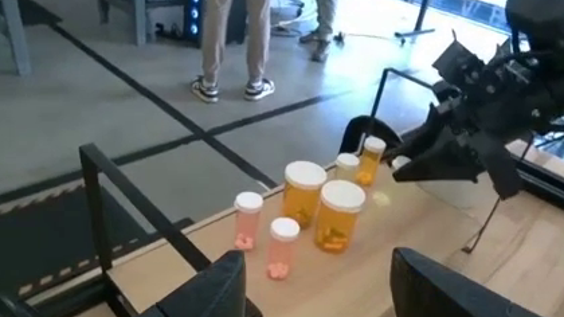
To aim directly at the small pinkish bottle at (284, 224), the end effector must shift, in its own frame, down.
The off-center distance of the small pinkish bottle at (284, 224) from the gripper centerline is 6 millimetres left.
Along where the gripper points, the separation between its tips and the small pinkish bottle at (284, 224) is 269 millimetres.
